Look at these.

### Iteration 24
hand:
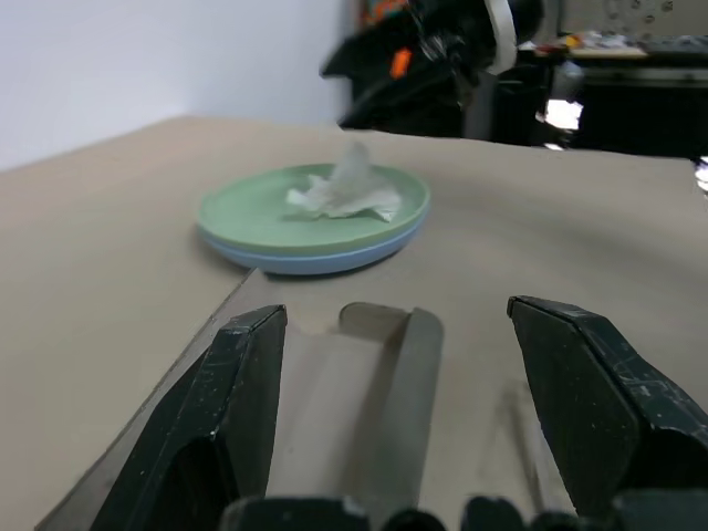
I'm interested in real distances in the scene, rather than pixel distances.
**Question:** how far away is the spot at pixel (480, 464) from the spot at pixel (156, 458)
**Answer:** Approximately 157 mm.

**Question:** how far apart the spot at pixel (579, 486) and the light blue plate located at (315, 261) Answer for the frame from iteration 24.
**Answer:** Roughly 239 mm.


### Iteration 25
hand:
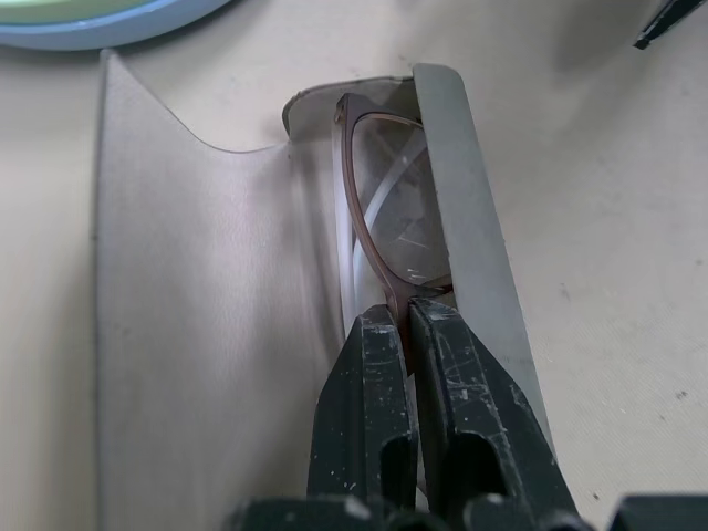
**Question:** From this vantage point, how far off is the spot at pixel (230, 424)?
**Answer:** Estimated at 113 mm.

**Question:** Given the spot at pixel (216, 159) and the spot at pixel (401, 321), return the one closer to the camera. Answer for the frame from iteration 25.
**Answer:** It looks like the spot at pixel (401, 321) is nearer.

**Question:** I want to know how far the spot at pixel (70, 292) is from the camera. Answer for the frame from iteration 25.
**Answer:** Looks like 136 mm.

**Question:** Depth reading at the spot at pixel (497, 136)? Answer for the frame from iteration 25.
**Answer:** Somewhere near 149 mm.

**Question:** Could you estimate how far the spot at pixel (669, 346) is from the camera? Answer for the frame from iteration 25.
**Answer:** Looks like 129 mm.

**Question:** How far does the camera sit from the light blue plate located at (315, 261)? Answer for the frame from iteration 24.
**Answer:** The light blue plate located at (315, 261) sits about 299 mm away.

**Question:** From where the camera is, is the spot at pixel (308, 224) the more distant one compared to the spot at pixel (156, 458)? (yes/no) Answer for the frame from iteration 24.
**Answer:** yes

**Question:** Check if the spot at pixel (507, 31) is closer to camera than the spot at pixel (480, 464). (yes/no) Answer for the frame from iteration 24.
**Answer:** no

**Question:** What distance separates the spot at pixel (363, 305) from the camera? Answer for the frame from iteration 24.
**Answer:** Looks like 254 mm.

